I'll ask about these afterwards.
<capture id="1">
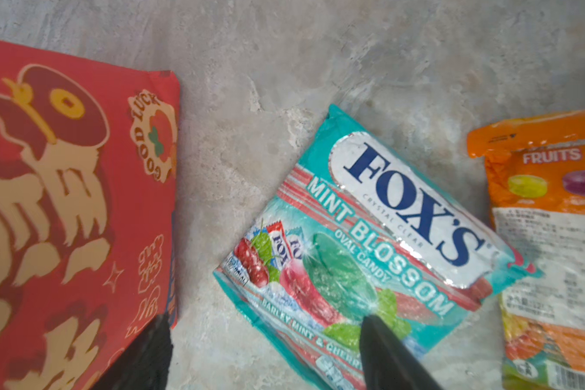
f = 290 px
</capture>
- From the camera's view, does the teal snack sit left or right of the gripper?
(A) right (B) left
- A
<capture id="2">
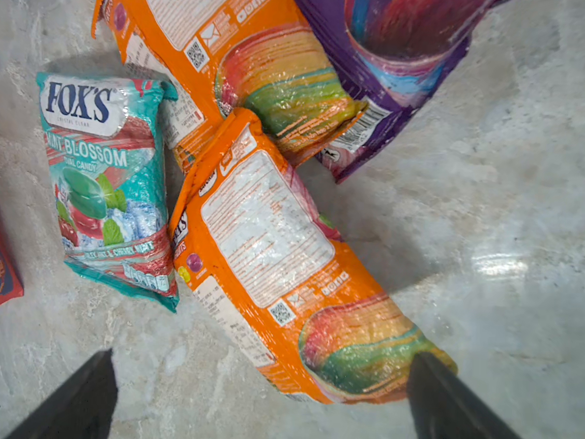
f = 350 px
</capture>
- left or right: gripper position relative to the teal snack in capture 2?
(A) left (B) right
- B
